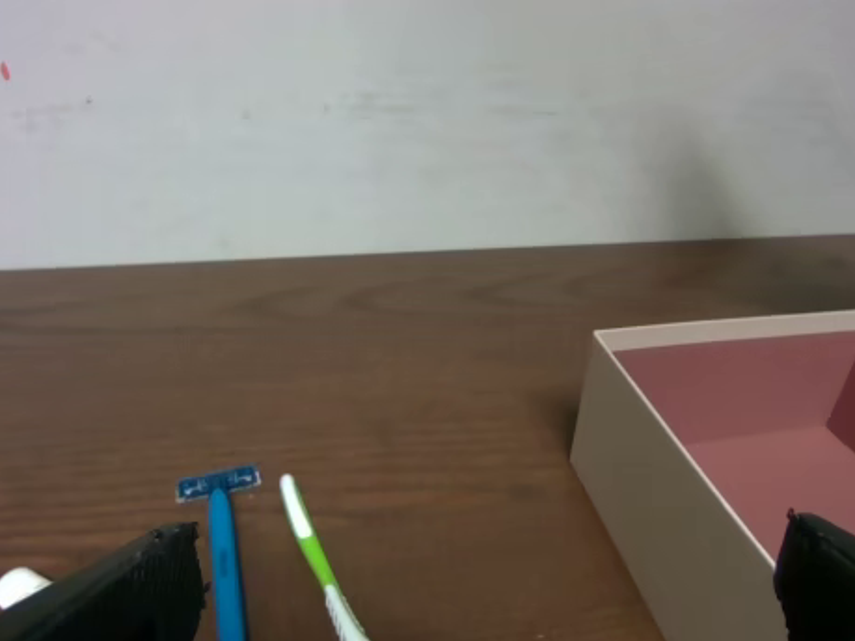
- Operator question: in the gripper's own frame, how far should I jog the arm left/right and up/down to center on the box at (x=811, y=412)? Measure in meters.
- Move 0.220m right and 0.148m down.
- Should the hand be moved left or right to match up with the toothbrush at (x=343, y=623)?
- My answer: left.
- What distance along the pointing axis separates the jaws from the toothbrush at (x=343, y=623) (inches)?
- The toothbrush at (x=343, y=623) is 4.2in ahead.
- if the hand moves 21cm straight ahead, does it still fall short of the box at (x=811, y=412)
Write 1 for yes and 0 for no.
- 1
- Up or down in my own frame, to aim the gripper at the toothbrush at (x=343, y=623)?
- Shift down.
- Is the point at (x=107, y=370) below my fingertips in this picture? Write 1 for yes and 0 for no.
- 0.
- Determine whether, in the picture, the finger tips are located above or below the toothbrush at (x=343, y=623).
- In the picture, the finger tips are above the toothbrush at (x=343, y=623).
